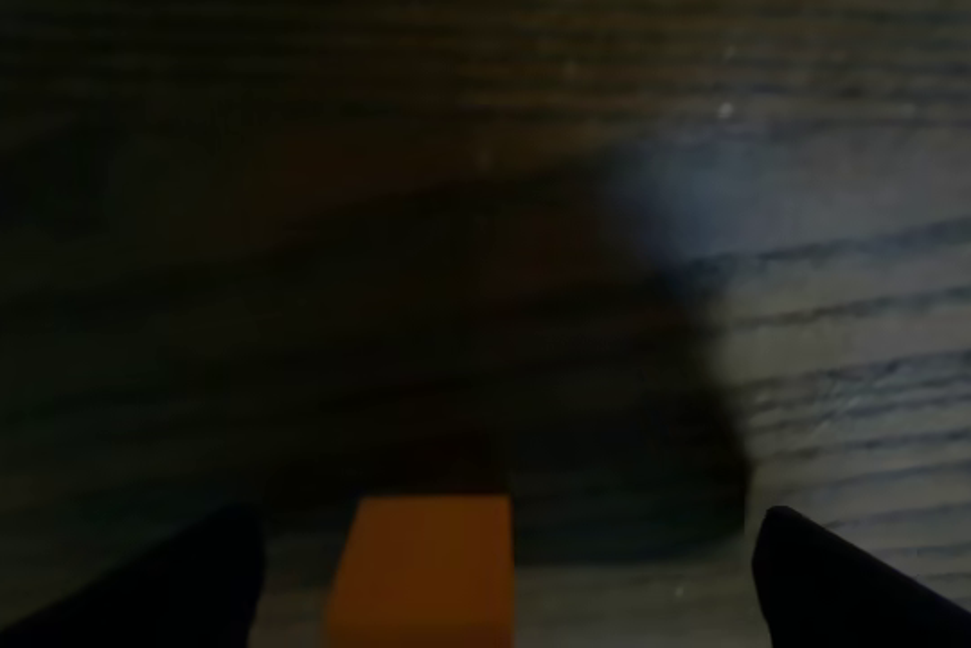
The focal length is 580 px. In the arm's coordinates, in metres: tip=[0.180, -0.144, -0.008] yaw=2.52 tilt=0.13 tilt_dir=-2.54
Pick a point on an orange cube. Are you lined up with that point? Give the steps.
Orange cube: pixel (419, 575)
Where the gripper would land: (504, 531)
Gap right in the picture ≈ -0.013 m
Gap up in the picture ≈ 0.006 m (measured in the arm's xy plane; from this camera angle, the point appears below the landing spot)
Picture right, in the arm's axes = (cos(yaw), sin(yaw)) = (cos(2.52), sin(2.52)) = (-0.813, 0.582)
Picture up, in the arm's axes = (-sin(yaw), cos(yaw)) = (-0.582, -0.813)
Move = gap right × picture right + gap up × picture up = -0.013 × (-0.813, 0.582) + 0.006 × (-0.582, -0.813) = (0.007, -0.012) m
New position = tip + move = (0.180, -0.144) + (0.007, -0.012) = (0.187, -0.156) m
Distance to move = √(0.007² + (-0.012)²) = 0.014 m
Lined up (within 0.02 m)? 0.014 < 0.02, so yes
